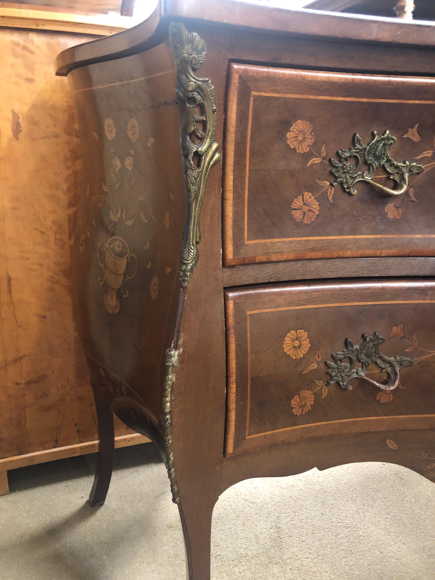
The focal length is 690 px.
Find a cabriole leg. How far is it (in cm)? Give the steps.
Position in the image: (103, 450)
Endpoints: (93, 383), (101, 505)
Size in the image = sqrt((101 - 93)**2 + (505 - 383)**2) = 122 px
True size ~ 23.2 cm
Distance from the camera = focal length * true size / size in the image = 690 * 23.2 / 122 = 131.2 cm
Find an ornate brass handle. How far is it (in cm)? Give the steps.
Position in the image: (372, 162)
Endpoints: (329, 162), (423, 168)
Size in the image = sqrt((423 - 329)**2 + (168 - 162)**2) = 94 px
True size ~ 12.2 cm
Distance from the camera = focal length * true size / size in the image = 690 * 12.2 / 94 = 89.6 cm
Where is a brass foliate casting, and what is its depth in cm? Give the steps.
Position in the image: (192, 136)
Endpoints: (178, 22), (188, 282)
Size in the image = sqrt((188 - 178)**2 + (282 - 22)**2) = 260 px
True size ~ 30.5 cm
Distance from the camera = focal length * true size / size in the image = 690 * 30.5 / 260 = 80.9 cm
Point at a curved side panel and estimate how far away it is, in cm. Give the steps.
Position in the image: (129, 232)
Endpoints: (129, 58), (129, 426)
Size in the image = 426 - 58 = 368 px
True size ~ 51.4 cm
Distance from the camera = focal length * true size / size in the image = 690 * 51.4 / 368 = 96.4 cm
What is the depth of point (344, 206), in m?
0.91
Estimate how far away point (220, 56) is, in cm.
81.0
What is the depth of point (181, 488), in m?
0.90
